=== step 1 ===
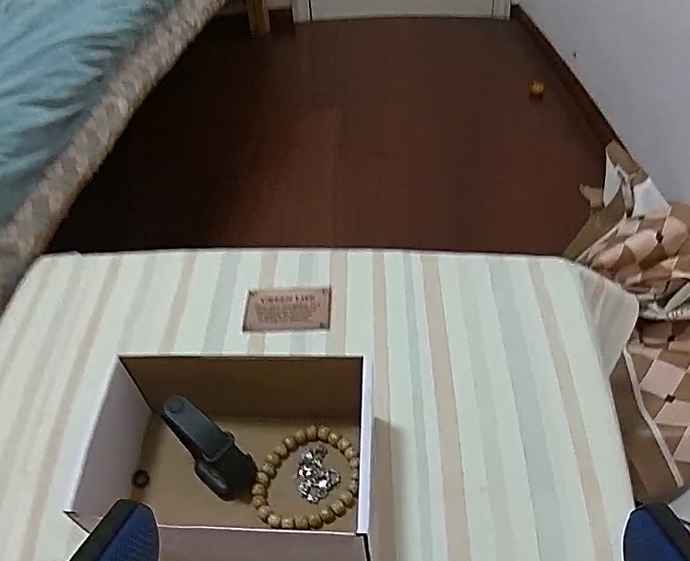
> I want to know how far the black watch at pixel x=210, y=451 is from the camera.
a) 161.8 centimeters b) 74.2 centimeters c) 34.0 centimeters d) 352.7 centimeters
c
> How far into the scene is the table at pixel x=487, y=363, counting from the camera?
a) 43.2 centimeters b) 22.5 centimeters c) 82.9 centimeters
a
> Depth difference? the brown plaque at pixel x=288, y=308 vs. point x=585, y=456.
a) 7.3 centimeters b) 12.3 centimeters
b
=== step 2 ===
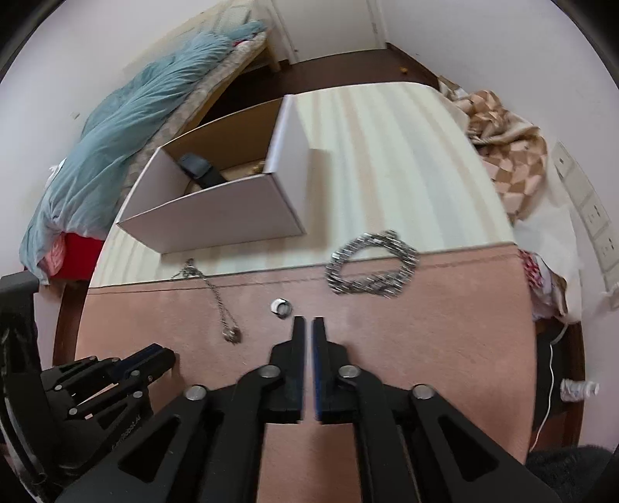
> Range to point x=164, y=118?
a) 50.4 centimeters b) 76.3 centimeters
a
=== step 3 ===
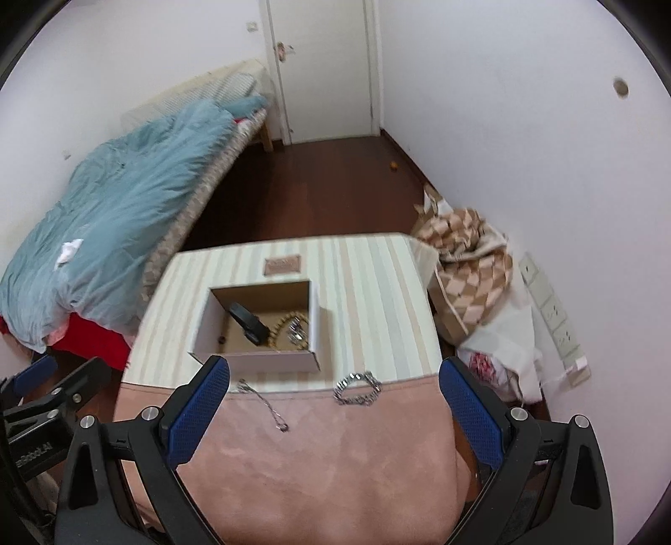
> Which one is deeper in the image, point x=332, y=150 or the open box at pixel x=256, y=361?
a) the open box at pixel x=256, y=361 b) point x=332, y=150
b
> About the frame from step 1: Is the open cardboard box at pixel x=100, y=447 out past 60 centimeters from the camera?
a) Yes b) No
b
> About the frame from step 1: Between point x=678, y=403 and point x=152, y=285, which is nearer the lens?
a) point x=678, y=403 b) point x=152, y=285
b
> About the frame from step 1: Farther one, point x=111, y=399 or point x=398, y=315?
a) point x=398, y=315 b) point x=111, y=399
a
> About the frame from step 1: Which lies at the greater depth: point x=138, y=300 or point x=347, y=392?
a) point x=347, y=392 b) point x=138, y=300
b
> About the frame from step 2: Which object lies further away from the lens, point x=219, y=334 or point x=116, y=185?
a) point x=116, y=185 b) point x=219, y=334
a
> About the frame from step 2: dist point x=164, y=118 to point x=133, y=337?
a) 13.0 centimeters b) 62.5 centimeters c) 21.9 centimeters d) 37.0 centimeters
b
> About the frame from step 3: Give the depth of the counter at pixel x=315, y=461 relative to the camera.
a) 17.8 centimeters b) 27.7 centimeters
b
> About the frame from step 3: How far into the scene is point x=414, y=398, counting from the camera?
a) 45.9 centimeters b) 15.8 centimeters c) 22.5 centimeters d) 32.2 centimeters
d
